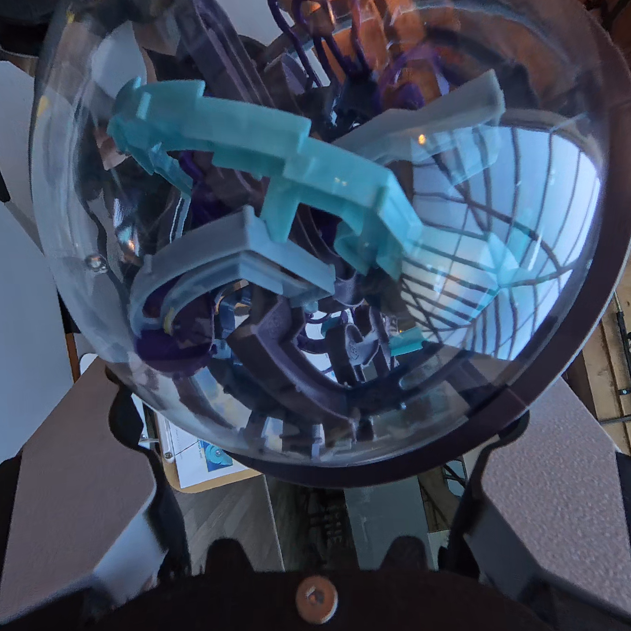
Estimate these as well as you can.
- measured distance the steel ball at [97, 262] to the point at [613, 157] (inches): 4.9
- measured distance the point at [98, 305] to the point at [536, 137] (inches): 4.4
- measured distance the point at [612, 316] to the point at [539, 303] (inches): 144.8
